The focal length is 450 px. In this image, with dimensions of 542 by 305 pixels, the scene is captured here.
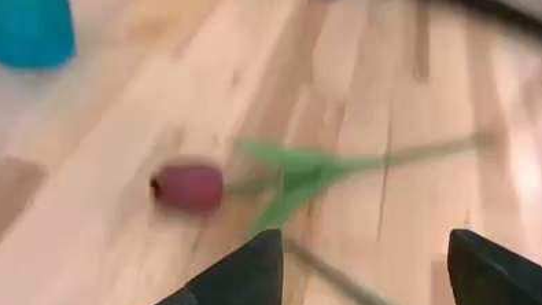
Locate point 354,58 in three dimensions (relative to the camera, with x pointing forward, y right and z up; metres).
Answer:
(0.476, 0.091, 0.101)

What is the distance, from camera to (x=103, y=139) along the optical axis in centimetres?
32.8

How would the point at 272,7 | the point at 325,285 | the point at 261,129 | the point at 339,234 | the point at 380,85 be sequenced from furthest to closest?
the point at 272,7
the point at 380,85
the point at 261,129
the point at 339,234
the point at 325,285

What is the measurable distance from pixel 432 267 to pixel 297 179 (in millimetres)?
121

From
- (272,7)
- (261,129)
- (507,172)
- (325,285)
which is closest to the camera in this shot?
(325,285)

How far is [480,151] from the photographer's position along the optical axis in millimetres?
422

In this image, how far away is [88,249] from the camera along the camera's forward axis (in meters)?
0.27

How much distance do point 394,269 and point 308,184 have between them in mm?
90

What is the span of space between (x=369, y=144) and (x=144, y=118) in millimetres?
187

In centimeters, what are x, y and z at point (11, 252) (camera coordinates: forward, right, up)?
(26.1, -14.2, -5.6)

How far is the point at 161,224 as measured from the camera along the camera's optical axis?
291 millimetres

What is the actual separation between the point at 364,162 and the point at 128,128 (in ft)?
0.61

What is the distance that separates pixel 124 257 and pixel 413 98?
32.1cm

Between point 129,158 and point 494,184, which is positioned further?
point 494,184

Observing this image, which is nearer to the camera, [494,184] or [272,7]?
[494,184]

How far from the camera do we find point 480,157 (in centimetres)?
41.6

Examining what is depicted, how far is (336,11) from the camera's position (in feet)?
1.75

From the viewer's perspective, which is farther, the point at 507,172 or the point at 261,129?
the point at 507,172

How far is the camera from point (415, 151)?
0.40 m

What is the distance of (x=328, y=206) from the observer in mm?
332

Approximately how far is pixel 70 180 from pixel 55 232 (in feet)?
0.13

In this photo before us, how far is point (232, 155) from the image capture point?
13.53 inches

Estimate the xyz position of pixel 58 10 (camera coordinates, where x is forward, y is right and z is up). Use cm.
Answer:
(34.4, -15.1, 10.1)
